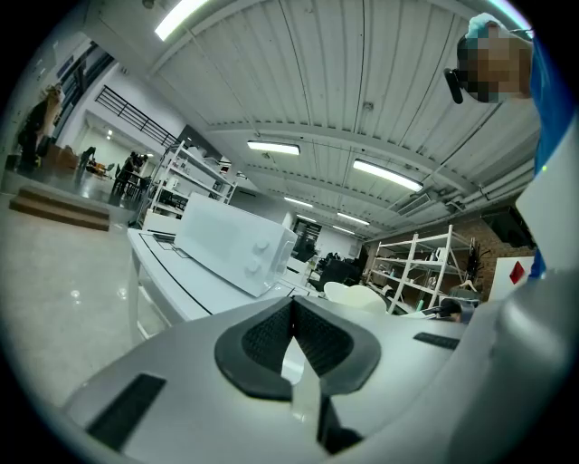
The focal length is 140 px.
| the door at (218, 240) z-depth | 440 mm |
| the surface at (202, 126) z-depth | 2459 mm |
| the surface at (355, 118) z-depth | 1488 mm |
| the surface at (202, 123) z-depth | 2416 mm |
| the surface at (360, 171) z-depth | 2626 mm |
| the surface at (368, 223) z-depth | 4279 mm |
